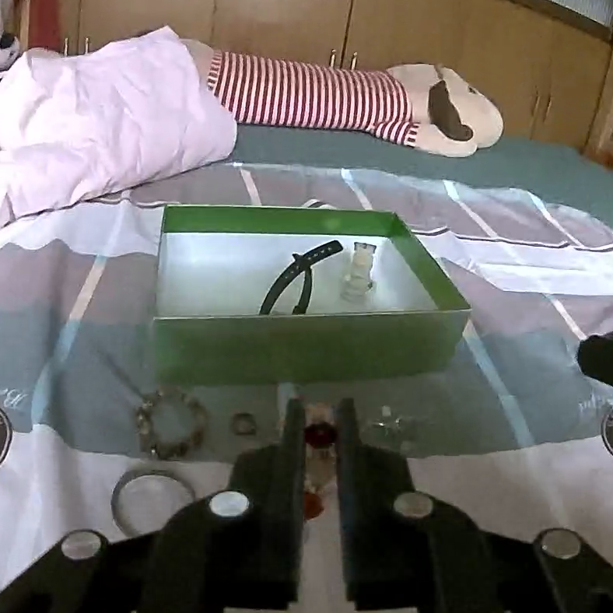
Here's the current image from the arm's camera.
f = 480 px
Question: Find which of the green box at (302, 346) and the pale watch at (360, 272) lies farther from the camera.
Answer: pale watch

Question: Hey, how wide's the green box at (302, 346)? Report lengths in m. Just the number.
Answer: 0.309

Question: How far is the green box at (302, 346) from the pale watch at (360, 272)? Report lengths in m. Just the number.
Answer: 0.143

